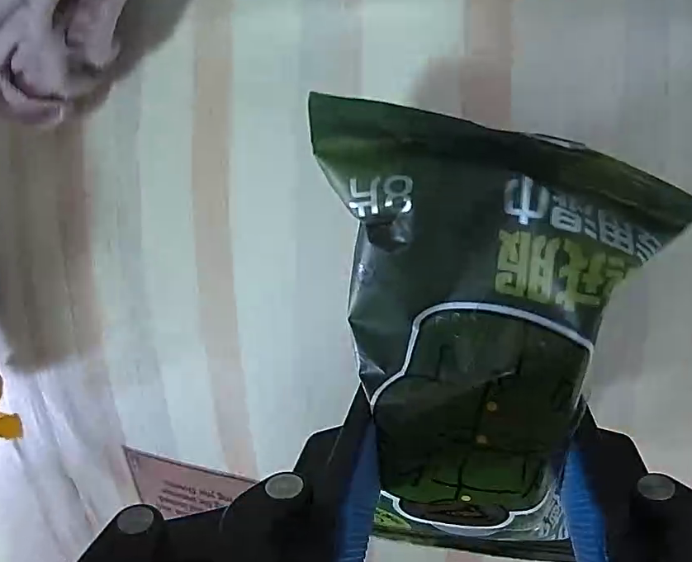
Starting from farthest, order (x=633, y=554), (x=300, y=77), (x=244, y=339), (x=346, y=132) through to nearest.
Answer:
(x=244, y=339)
(x=300, y=77)
(x=346, y=132)
(x=633, y=554)

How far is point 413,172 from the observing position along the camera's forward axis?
0.08 m

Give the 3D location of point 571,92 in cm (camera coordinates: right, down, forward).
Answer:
(5.0, -4.4, 10.5)

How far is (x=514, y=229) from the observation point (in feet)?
0.26

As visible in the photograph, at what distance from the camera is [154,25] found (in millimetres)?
133

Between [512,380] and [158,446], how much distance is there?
0.14 metres

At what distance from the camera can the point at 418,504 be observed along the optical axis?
10.1 centimetres

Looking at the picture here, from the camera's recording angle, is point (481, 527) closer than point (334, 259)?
Yes

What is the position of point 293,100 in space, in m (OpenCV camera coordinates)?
(-0.015, -0.045, 0.126)

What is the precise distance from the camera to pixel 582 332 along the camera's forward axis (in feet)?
0.27

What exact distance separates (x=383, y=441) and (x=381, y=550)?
86mm

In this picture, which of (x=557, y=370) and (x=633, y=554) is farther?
(x=557, y=370)

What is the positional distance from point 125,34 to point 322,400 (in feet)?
0.41

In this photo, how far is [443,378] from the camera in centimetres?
8.8

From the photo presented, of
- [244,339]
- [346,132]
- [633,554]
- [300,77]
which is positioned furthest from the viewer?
[244,339]

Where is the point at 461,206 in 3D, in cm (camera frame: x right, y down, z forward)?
(1.8, -1.2, 8.1)

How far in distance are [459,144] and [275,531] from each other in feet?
0.22

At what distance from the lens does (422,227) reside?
0.08 meters

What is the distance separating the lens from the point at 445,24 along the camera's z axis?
109mm

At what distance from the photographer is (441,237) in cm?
8.3

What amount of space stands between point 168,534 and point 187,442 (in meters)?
0.10

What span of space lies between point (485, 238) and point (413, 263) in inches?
0.50

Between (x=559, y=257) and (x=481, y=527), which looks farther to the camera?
(x=481, y=527)
